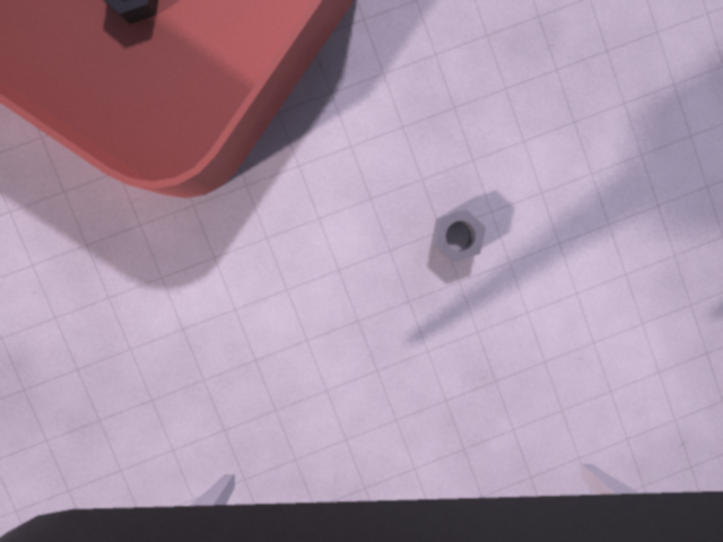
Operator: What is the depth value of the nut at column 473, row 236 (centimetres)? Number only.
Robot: 18.0
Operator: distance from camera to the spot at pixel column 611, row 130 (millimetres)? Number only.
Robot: 186
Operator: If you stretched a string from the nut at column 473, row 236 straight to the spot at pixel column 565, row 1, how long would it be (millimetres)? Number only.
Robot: 90
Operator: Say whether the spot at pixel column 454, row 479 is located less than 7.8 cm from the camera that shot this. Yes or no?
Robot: no
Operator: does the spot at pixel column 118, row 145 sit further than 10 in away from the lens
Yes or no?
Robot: no
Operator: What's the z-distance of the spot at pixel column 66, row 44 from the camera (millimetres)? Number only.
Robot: 172
